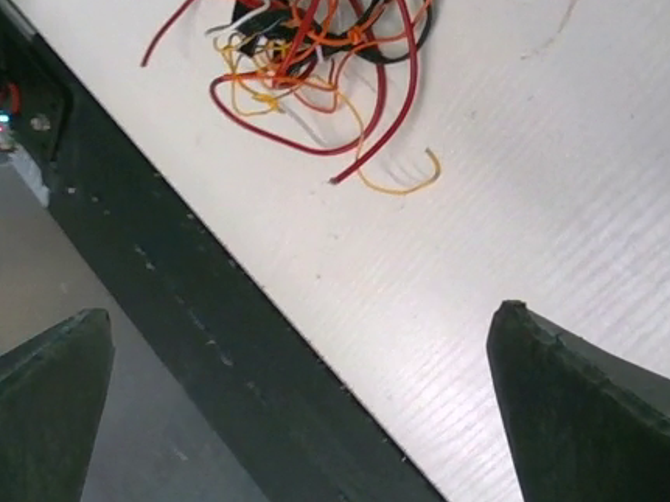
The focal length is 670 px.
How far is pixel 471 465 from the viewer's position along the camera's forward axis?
353 mm

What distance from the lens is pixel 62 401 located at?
11.6 centimetres

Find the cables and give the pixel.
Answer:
[314,14]

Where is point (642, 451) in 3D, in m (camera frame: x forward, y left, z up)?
(0.085, -0.038, -0.025)

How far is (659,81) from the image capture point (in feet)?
0.82

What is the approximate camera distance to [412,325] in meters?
0.35

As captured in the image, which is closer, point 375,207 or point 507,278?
point 507,278

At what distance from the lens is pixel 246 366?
0.45 metres

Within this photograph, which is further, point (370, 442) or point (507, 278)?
point (370, 442)

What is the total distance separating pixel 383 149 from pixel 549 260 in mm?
95

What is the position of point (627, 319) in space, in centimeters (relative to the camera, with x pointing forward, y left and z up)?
(28.3, -12.0, -2.8)

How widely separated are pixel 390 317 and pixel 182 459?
26.4 centimetres

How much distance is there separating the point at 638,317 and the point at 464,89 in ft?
0.40

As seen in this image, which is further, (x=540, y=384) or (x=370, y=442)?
(x=370, y=442)

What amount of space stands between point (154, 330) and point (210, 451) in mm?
100

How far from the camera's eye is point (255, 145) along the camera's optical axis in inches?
15.17

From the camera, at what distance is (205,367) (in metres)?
0.48

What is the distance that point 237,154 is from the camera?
0.40 m
